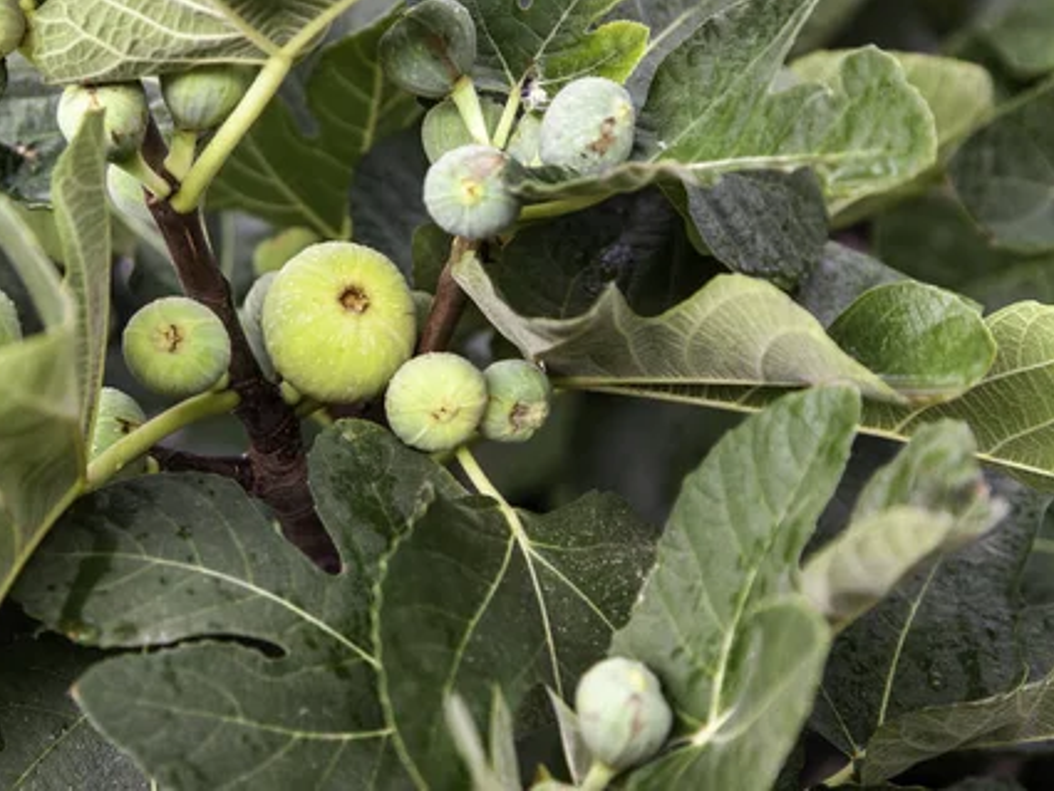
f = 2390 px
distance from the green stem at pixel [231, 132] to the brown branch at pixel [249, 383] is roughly 6.6 cm
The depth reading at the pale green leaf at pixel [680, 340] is 57.5 cm.
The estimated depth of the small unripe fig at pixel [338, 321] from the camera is 58.4 cm.
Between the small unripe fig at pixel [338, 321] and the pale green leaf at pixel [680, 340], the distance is 8.3 cm.
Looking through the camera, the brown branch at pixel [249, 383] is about 60.0 cm away.
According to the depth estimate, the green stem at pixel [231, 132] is 57.6 cm from the camera.
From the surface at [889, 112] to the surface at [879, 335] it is 6.7 cm.
